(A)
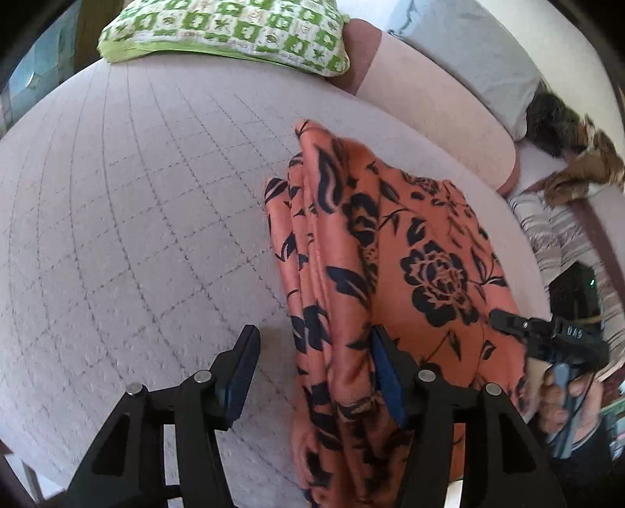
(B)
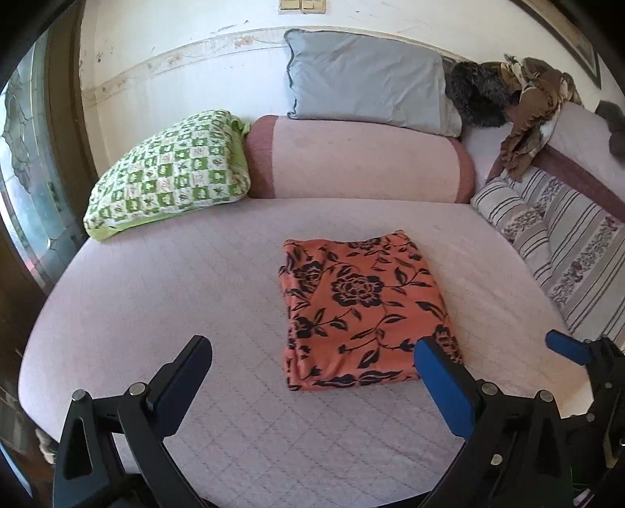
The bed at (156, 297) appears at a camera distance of 38 centimeters.
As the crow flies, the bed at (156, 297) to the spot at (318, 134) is 63 centimeters.
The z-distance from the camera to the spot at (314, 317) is 31 centimeters.
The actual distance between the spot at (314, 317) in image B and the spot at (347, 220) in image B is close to 36 centimeters.
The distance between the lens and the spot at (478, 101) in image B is 62 centimeters.
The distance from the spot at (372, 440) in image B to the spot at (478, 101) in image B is 114 centimeters.
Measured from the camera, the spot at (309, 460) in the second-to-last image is 9 centimeters away.
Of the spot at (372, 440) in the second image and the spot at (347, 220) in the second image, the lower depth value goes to the spot at (372, 440) in the second image.
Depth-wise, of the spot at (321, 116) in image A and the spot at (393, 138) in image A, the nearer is the spot at (321, 116) in image A.
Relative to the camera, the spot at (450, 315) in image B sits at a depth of 37 centimeters.
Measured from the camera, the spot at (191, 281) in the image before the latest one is 12 centimeters away.
